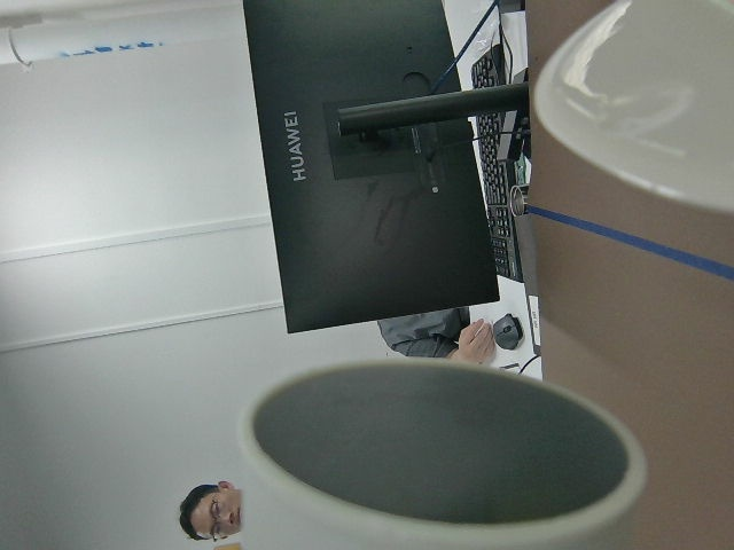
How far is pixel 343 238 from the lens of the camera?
2.492 ft

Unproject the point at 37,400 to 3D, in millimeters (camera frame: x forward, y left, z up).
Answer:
(2561, 1603, -617)

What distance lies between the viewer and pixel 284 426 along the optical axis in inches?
5.50

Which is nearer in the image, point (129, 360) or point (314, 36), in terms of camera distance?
point (314, 36)

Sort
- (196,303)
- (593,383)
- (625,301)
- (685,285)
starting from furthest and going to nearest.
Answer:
(196,303) > (593,383) > (625,301) > (685,285)

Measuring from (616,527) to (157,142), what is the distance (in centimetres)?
258.9

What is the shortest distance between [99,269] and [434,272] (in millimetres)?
2178

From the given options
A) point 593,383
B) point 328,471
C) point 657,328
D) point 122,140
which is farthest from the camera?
point 122,140

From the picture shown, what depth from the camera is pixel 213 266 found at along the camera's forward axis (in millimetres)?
2554

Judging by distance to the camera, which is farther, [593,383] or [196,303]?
[196,303]

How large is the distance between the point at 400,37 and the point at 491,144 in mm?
304

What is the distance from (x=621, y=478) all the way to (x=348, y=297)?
62.2 cm

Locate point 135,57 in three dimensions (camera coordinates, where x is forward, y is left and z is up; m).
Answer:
(2.334, 1.025, 0.951)

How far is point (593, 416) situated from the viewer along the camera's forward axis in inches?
6.11

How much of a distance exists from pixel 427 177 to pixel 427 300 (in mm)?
184

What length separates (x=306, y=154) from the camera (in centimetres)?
77.2

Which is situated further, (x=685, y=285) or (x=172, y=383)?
(x=172, y=383)

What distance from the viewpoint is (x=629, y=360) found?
52.6 cm

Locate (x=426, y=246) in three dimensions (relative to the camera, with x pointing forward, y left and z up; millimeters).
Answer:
(773, -84, 38)

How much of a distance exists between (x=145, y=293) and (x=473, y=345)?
181.4 centimetres

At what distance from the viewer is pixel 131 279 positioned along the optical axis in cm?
250.8

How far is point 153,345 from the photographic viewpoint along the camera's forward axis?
8.494ft

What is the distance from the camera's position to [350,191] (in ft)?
2.524
